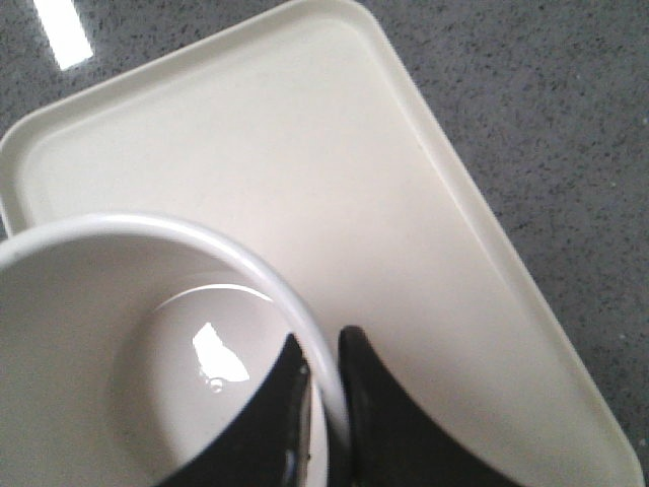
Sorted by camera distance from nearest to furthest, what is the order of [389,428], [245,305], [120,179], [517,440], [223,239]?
[389,428] < [223,239] < [245,305] < [517,440] < [120,179]

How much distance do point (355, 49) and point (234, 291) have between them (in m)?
0.169

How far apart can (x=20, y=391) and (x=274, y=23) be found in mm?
225

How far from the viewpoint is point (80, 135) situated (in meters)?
0.278

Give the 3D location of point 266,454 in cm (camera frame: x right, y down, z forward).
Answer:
(-0.7, 3.0, 6.8)

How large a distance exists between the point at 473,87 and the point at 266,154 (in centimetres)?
11.9

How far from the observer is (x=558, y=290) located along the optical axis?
9.73 inches

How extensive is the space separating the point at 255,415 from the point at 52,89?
0.276 meters

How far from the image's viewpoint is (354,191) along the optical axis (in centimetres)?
26.3

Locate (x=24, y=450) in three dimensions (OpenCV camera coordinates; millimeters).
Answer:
(-77, 57, 131)

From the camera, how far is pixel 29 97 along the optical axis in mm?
287

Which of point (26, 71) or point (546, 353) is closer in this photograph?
point (546, 353)

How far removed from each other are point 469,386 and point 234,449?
0.624 ft

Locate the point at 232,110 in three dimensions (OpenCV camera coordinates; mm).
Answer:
(-49, -68, 278)

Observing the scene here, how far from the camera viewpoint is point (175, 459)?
0.167 metres

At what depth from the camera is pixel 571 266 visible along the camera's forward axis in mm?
250

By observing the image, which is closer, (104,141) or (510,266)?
(510,266)

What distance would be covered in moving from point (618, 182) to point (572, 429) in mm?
125

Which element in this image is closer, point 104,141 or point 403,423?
point 403,423

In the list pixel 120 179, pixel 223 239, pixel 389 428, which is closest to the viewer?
pixel 389 428

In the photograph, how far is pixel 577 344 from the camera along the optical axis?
0.240 m

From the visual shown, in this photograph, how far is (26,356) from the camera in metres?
0.134

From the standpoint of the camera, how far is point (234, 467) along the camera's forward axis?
0.214 ft
